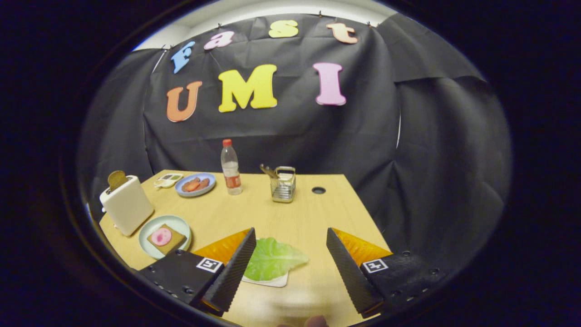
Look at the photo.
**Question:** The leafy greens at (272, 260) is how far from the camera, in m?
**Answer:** 0.243 meters

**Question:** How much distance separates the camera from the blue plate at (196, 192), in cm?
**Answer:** 49.3 centimeters

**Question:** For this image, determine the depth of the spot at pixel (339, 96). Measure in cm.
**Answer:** 69.0 centimeters

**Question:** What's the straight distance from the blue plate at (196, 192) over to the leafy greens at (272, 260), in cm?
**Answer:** 44.8 centimeters

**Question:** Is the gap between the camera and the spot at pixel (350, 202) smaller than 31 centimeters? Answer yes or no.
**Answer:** no

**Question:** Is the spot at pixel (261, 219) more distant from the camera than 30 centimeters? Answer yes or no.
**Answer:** yes

